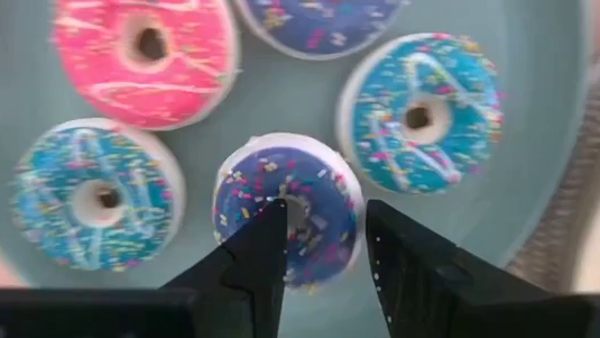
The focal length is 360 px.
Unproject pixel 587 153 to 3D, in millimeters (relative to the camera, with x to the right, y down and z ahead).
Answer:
(93, -5, 120)

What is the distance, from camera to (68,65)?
0.091 m

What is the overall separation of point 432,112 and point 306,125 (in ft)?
0.128

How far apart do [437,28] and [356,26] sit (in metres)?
0.036

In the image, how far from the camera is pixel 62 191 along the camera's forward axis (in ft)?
0.330

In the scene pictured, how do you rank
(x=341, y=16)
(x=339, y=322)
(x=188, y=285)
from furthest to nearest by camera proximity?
1. (x=339, y=322)
2. (x=341, y=16)
3. (x=188, y=285)

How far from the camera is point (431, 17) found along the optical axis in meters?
0.113

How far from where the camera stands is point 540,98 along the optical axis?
0.118m

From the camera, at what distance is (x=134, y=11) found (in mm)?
90

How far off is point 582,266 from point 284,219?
4.26 inches

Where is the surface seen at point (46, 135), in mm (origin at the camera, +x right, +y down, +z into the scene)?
(-72, -10, 100)

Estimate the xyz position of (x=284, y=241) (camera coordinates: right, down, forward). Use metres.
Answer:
(-0.004, 0.019, 0.097)

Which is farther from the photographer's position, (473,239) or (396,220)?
(473,239)

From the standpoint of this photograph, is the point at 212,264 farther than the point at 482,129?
No

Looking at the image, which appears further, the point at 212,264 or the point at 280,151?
the point at 280,151

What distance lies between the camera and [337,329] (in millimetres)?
139

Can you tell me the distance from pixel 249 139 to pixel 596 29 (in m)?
0.124

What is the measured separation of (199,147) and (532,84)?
109mm

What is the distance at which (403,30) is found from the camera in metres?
0.114

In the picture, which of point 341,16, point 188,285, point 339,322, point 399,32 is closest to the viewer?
point 188,285

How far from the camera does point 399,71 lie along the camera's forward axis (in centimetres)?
10.1

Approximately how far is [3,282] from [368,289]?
136 mm

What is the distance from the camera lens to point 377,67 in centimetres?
10.1
